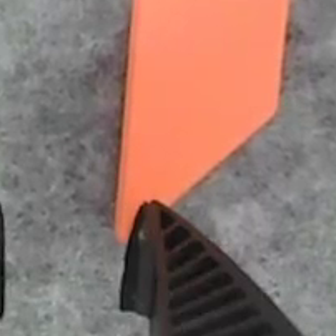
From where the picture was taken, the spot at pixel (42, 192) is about 13.5 centimetres away.
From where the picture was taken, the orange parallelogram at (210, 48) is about 12.9 centimetres away.
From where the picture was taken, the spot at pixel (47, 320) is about 14.0 centimetres away.
